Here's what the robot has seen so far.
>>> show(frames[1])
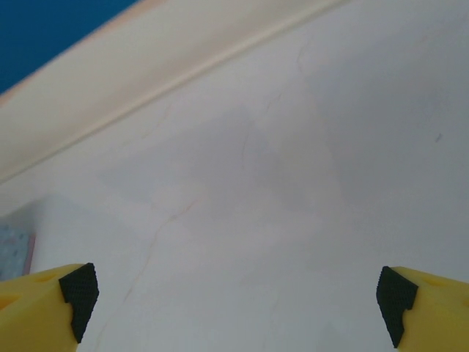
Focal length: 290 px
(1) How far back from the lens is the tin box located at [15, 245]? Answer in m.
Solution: Roughly 0.448 m
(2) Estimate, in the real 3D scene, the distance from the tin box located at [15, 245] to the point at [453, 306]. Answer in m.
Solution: Roughly 0.554 m
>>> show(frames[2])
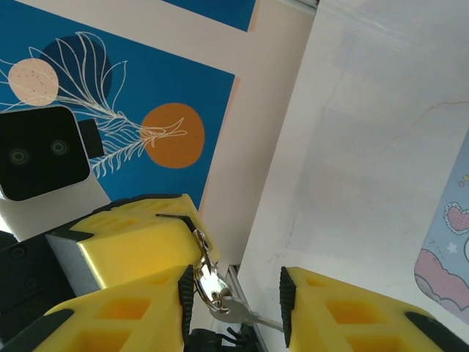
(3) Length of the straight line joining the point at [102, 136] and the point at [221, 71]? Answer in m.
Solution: Roughly 0.327 m
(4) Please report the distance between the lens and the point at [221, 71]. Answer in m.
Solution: Roughly 0.715 m
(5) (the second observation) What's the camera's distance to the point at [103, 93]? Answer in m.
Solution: Roughly 0.671 m
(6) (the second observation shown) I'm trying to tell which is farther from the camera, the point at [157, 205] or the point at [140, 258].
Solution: The point at [157, 205]
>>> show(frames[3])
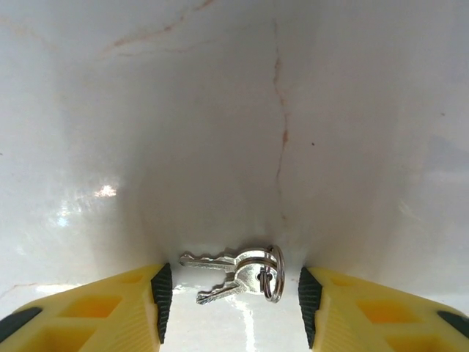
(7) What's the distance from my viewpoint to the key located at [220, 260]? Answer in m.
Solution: Roughly 0.089 m
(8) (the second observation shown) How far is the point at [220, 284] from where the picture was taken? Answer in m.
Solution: Roughly 0.098 m
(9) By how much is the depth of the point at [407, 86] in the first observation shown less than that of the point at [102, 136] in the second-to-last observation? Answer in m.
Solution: 0.389 m
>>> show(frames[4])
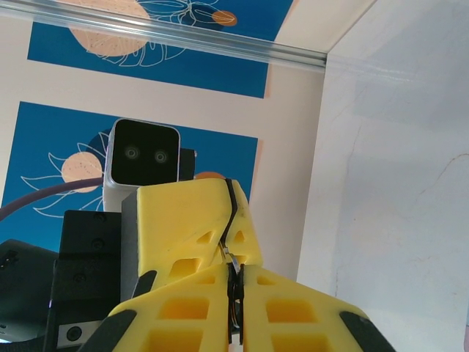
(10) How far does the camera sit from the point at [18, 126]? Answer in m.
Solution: Roughly 0.725 m
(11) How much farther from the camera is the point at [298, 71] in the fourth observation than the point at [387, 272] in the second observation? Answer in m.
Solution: 0.492 m
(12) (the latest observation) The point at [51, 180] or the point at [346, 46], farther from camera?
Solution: The point at [51, 180]
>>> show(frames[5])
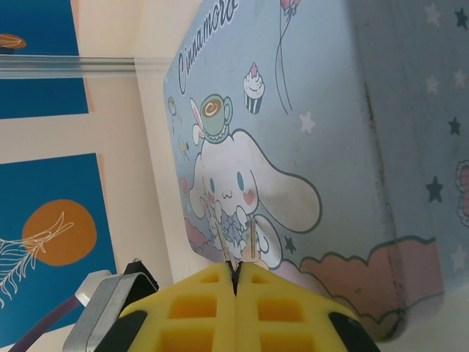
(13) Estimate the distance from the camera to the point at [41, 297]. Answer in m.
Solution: Roughly 0.679 m
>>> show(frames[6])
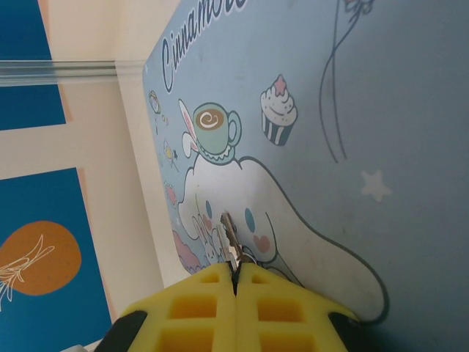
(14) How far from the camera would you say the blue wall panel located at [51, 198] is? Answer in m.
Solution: Roughly 0.662 m
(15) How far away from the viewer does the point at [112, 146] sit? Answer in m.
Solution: Roughly 0.732 m
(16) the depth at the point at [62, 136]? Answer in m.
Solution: Roughly 0.685 m
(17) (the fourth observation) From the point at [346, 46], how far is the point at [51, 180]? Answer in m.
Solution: Roughly 0.764 m
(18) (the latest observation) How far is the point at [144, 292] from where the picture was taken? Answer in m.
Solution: Roughly 0.729 m
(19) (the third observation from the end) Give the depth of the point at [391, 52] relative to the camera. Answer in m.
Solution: Roughly 0.429 m
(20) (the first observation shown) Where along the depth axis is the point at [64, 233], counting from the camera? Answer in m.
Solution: Roughly 0.443 m
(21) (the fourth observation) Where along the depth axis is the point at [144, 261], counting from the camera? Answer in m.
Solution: Roughly 0.098 m
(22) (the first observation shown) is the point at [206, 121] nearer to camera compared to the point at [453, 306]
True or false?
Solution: False
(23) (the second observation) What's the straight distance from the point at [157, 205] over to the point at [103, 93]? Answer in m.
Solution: Roughly 0.642 m
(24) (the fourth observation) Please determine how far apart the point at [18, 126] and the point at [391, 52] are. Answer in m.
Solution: Roughly 0.839 m
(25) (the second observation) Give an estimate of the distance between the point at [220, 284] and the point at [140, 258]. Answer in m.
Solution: Roughly 0.028 m
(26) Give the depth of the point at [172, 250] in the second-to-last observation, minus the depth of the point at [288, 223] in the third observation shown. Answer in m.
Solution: 0.592 m
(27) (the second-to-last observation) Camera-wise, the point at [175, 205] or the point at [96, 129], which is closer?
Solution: The point at [175, 205]
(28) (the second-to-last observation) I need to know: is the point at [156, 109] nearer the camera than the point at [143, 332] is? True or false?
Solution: False
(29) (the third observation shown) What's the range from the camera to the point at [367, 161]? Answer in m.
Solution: Roughly 0.073 m
